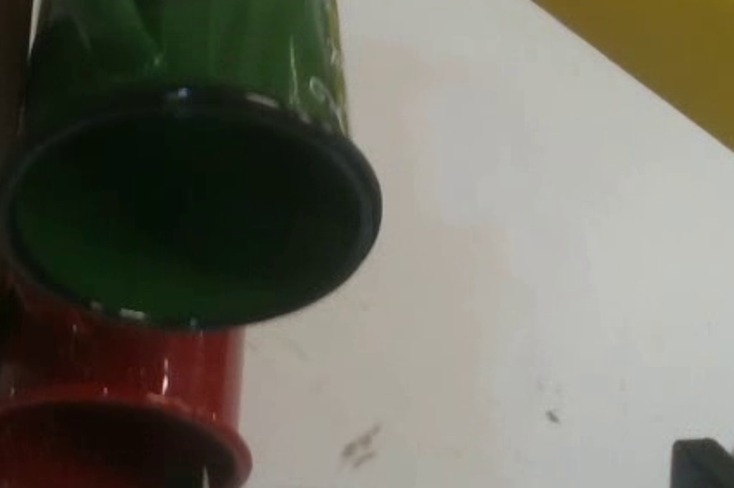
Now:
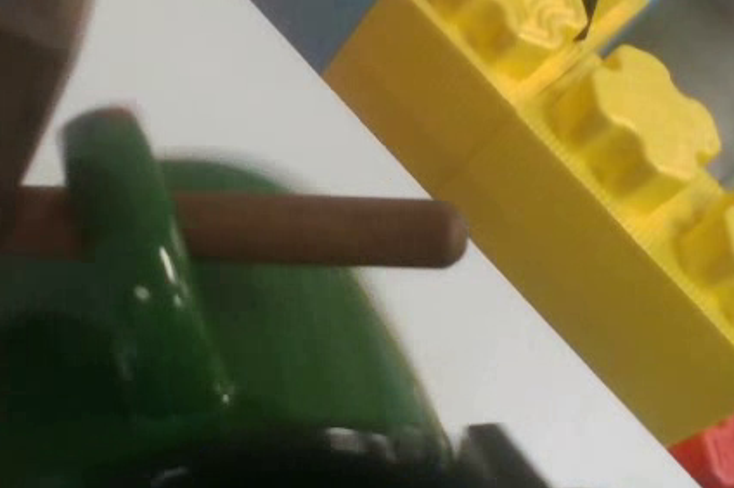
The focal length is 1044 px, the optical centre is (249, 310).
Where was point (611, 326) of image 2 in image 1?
[675, 51]
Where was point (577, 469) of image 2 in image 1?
[626, 169]
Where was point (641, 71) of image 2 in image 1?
out of view
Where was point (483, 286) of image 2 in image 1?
[519, 20]
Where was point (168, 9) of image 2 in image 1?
out of view
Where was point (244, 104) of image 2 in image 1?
out of view
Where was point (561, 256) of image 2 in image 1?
out of view
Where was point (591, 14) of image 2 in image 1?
out of view
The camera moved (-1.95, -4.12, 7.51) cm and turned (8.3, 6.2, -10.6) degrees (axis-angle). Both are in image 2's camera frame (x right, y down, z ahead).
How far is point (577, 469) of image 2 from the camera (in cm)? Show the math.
In image 1: (626, 169)
Lens distortion: small
With the camera's turn undone = (626, 169) rotated by (-8.3, -6.2, 10.6) degrees = (507, 381)
Parallax in y = 381 - 469 = -88 px
Pixels from centre = 381 - 310 = 71 px
Depth = (focal length * move down - pixels from centre * move ahead) / parallax = (1044 * (-4.12) - 71 * 7.51) / (-88) = (-4301.28 - 533.21) / (-88) = -4834.49 / (-88) = 54.9 cm
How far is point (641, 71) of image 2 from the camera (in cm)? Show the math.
In image 1: out of view, so can't triangulate
Depth by eye: about 89.4 cm
